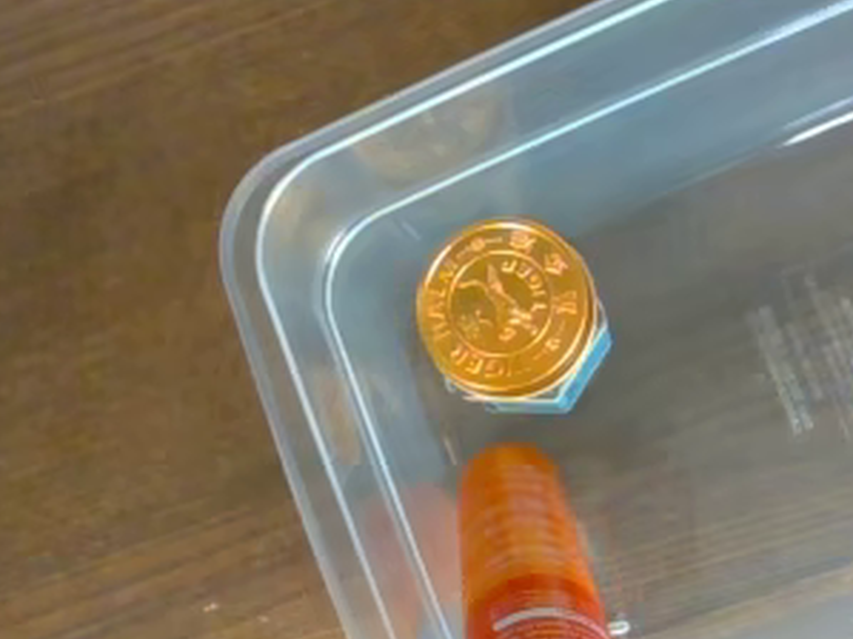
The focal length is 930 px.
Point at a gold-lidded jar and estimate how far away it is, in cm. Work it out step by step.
Pixel: (506, 300)
Edges: (473, 397), (555, 233)
Size in pixels = sqrt((555 - 473)**2 + (397 - 233)**2) = 183 px
Real size ~ 4.0 cm
Distance from the camera = focal length * real size / size in pixels = 930 * 4.0 / 183 = 20.3 cm
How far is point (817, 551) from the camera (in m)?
0.244
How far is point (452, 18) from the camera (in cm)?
26.7
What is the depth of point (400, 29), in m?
0.269
